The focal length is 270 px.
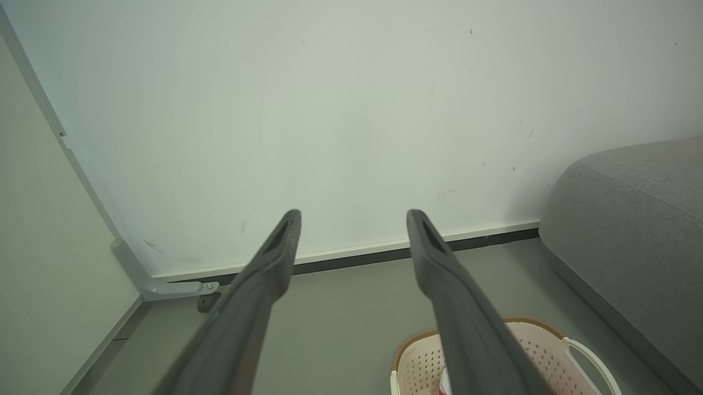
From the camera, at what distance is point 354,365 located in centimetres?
55.7

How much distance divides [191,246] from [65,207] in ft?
0.915

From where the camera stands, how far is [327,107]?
0.595 m

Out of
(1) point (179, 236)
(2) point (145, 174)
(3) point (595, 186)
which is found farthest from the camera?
(1) point (179, 236)

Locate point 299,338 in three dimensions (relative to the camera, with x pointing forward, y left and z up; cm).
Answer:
(62.4, 12.7, -31.0)

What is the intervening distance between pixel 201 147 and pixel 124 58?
0.727 ft

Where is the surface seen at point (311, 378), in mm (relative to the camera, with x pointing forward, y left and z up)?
(542, 86, -354)

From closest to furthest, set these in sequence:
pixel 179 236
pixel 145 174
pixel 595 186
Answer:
pixel 595 186, pixel 145 174, pixel 179 236

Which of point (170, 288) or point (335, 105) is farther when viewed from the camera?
point (170, 288)

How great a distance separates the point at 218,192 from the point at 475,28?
2.293 ft

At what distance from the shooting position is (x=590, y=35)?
1.846 ft

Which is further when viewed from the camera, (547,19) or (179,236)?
(179,236)

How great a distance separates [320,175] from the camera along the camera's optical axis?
26.29 inches

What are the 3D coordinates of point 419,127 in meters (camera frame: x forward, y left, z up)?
(0.632, -0.160, 0.197)

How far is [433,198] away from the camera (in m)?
0.725

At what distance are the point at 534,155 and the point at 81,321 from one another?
3.715 ft

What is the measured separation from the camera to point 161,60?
0.520 m

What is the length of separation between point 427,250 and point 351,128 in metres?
0.563

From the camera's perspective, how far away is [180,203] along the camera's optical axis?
668 millimetres

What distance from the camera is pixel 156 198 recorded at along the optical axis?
2.147ft

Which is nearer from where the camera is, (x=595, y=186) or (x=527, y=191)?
(x=595, y=186)

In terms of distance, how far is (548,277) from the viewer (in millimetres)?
682

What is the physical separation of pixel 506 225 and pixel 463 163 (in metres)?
0.256
